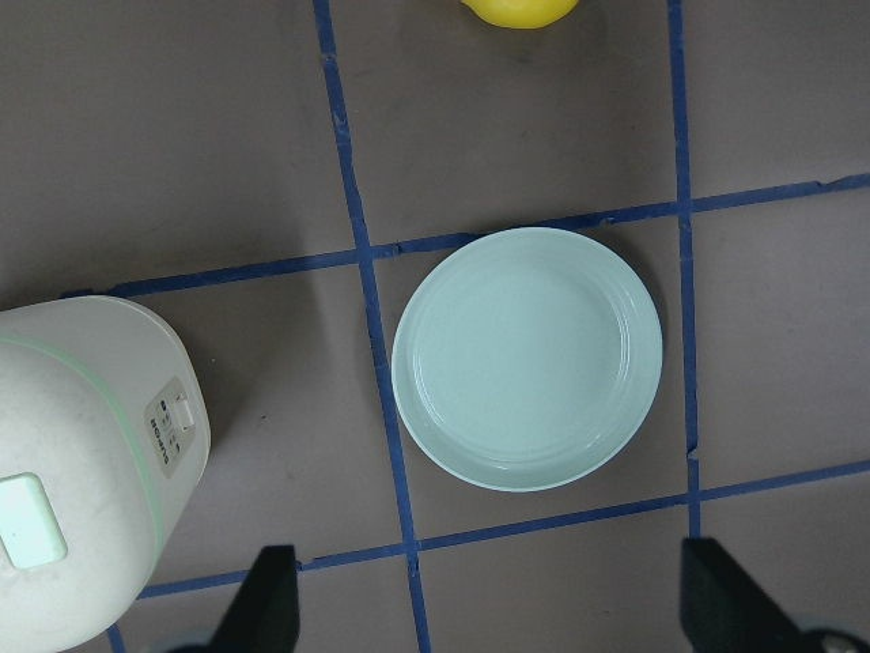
Q: Moving forward 60 millimetres along where it's aimed, does the hand stay short of the pale green button at pixel column 31, row 536?
A: yes
Q: You're trying to reach the pale green button at pixel column 31, row 536. Move left or right? Tell me briefly.
A: Looks like left.
